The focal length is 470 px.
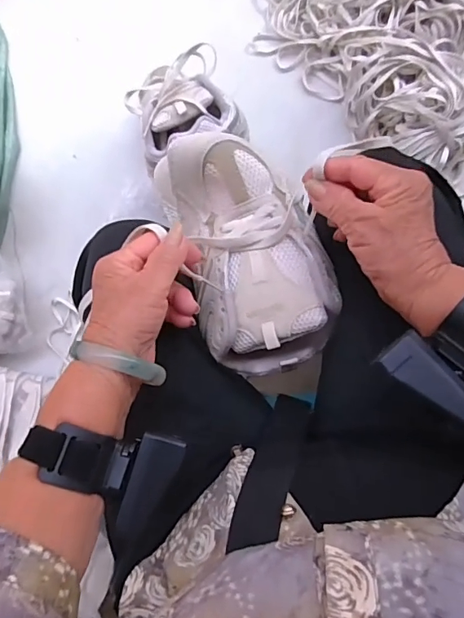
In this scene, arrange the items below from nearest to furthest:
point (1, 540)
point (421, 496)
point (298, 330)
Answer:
point (1, 540) < point (421, 496) < point (298, 330)

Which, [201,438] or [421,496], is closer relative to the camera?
[421,496]

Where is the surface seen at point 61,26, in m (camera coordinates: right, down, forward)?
(-0.314, -0.514, 0.895)

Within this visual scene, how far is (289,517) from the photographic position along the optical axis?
277 millimetres

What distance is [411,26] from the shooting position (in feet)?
2.389

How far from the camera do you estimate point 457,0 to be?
69.7cm

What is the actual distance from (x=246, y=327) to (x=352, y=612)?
0.224m

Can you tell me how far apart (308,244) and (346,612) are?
0.260 m

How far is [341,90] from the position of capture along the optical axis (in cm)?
78.8

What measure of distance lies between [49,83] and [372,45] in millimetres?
560

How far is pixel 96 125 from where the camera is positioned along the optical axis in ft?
2.832

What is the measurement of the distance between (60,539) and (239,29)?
2.779ft

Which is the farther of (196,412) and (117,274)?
(196,412)

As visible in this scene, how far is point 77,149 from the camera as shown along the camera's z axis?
0.859 meters

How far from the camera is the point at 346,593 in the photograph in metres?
0.187

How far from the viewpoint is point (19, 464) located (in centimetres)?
27.1

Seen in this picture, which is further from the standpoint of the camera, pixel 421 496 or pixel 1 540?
pixel 421 496

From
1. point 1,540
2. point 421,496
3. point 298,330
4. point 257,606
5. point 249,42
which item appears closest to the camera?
point 257,606

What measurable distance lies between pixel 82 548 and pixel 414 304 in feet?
0.837

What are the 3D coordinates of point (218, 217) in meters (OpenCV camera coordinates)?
(-0.011, -0.074, 0.395)

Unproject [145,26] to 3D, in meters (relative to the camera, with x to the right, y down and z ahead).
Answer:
(-0.155, -0.500, 0.873)

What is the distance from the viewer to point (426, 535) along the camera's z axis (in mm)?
218

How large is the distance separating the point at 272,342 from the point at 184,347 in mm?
79
